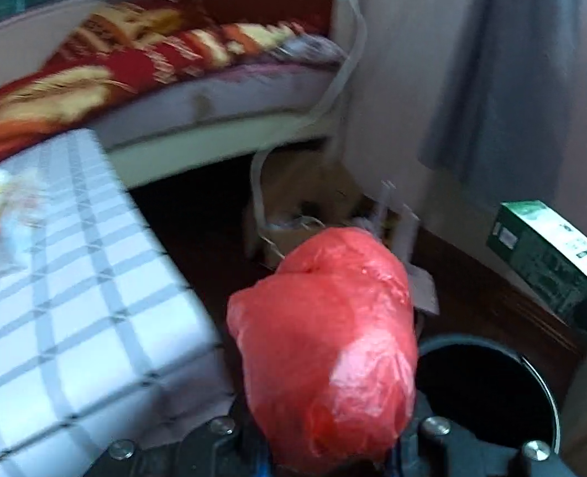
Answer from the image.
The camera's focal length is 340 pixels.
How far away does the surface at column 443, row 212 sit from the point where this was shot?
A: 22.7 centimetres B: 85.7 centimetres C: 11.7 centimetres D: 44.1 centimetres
B: 85.7 centimetres
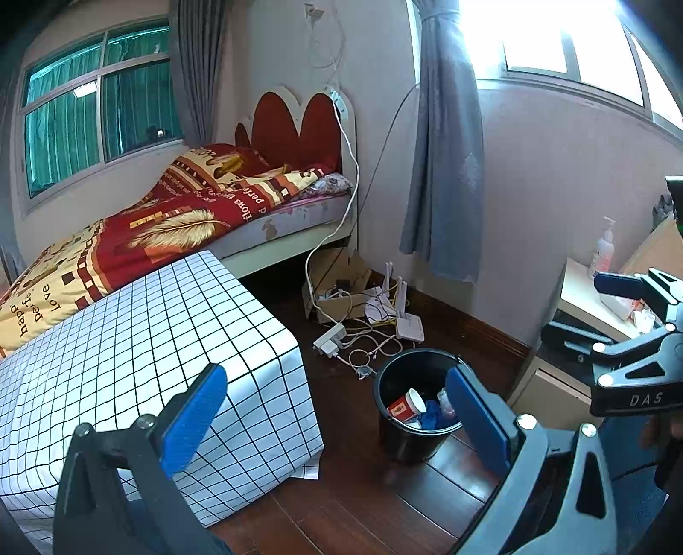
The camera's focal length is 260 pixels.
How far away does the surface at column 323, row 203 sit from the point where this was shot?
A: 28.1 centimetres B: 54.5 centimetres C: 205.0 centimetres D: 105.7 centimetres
D: 105.7 centimetres
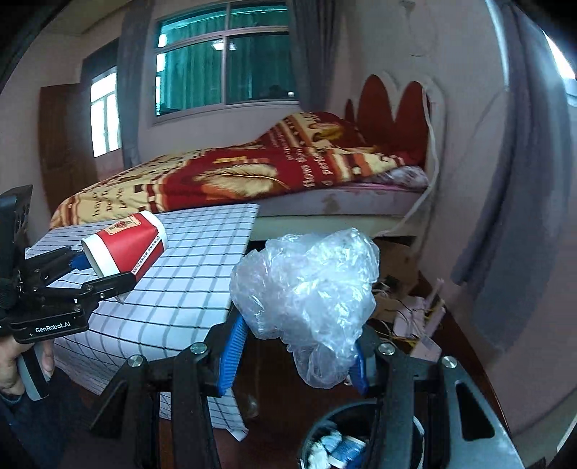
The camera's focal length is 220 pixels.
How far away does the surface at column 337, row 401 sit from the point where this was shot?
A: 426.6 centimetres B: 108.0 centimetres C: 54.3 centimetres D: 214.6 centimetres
C: 54.3 centimetres
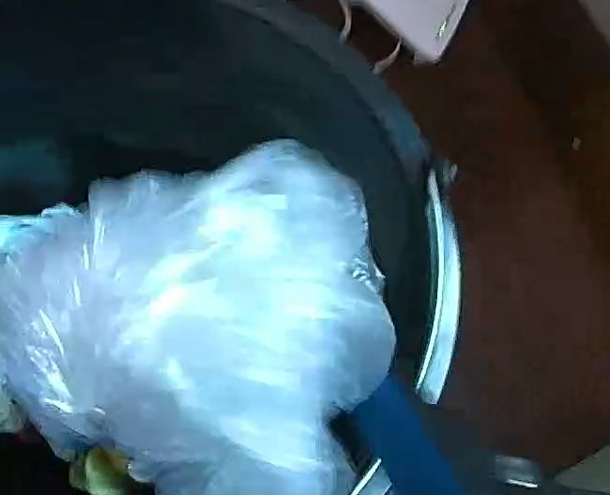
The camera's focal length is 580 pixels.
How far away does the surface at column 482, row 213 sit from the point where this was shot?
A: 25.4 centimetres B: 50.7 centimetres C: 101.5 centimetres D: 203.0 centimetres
B: 50.7 centimetres
